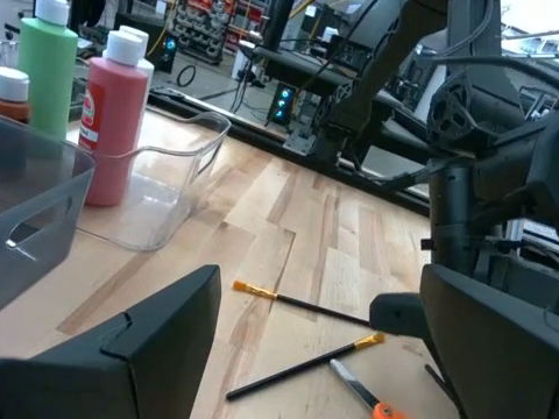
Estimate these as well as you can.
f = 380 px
Question: The spot at (417, 160) or the spot at (545, 355): which one is nearer the camera?
Answer: spot at (545, 355)

Question: What depth does the camera see the spot at (494, 82) at, in cm? Number only.
Answer: 31

Question: Okay, the spot at (14, 185) versus the spot at (295, 385): which one's closer to the camera?
Answer: spot at (295, 385)

Question: closest to cam between the spot at (313, 238) and the spot at (227, 290)?
Answer: spot at (227, 290)

Question: Estimate how far the spot at (295, 385) lies from the spot at (417, 160) in the physical scene. Report lengths in cm. Number only.
Answer: 99

Question: Can you measure the spot at (313, 238) to the spot at (227, 290), in cm? Number only.
Answer: 18

Question: how far away is the spot at (545, 355) from the spot at (14, 185)
Report lengths in cm. Number only.
Answer: 38

